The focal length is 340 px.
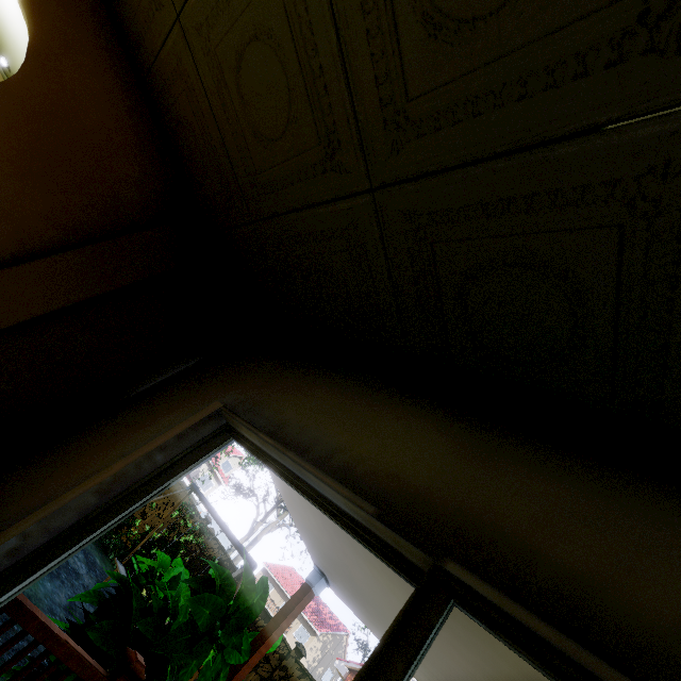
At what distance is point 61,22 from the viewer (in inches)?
78.5

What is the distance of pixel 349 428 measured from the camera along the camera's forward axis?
1.48m

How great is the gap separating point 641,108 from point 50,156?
9.13 feet

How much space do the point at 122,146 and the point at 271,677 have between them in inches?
419

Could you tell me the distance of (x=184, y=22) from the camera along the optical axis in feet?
5.48

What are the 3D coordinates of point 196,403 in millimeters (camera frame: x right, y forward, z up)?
(-885, 2090, -389)

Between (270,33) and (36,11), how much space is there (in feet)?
5.56

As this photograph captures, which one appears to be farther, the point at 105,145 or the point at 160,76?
the point at 105,145

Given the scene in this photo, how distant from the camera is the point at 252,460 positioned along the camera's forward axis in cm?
1828

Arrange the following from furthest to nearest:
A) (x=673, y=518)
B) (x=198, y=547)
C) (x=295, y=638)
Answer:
(x=295, y=638) → (x=198, y=547) → (x=673, y=518)

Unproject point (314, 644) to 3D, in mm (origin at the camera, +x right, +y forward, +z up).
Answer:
(-3110, 40625, -36245)

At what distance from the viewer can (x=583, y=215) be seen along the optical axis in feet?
2.92

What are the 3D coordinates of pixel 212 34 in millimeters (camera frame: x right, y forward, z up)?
(-591, 1568, 1409)

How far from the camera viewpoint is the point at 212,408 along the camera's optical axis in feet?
6.29

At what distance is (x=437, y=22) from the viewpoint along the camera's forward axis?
92 centimetres

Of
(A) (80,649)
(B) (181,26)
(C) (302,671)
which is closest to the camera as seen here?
(B) (181,26)

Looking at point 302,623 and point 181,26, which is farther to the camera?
point 302,623

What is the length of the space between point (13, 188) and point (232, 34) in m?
1.56

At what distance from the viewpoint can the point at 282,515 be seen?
2163 inches

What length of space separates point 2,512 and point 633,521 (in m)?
2.49

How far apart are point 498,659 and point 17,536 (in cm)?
230

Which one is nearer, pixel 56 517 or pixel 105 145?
pixel 56 517

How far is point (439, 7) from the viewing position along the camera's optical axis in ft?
2.97
